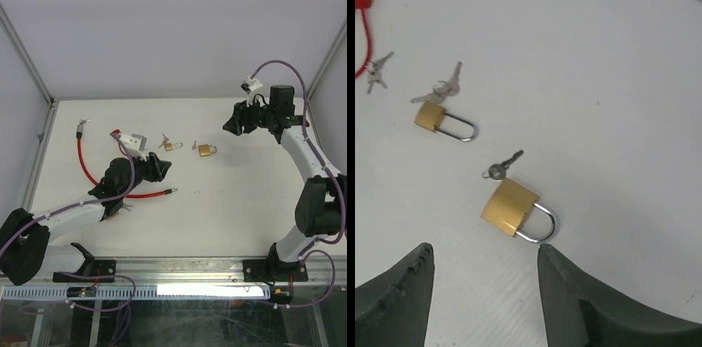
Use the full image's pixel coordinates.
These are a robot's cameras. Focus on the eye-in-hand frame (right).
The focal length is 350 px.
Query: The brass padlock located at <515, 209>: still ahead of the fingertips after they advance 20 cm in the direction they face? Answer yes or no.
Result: No.
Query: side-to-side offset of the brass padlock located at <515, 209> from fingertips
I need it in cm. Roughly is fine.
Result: Right by 3 cm.
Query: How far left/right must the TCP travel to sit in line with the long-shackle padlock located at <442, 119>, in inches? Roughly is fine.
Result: Left by 2 in.
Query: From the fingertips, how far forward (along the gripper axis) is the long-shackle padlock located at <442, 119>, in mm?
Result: 249 mm.
